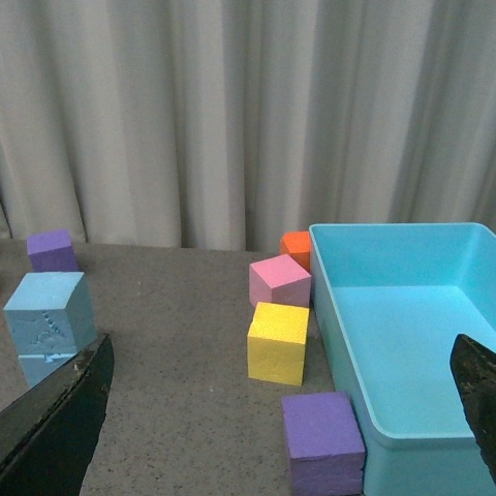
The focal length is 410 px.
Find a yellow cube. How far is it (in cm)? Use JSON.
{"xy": [277, 331], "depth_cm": 42.4}
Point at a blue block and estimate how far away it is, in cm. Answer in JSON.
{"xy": [48, 312], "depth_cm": 37.6}
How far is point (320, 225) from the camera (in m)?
0.55
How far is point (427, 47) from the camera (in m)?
0.53
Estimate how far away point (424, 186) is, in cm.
68.4
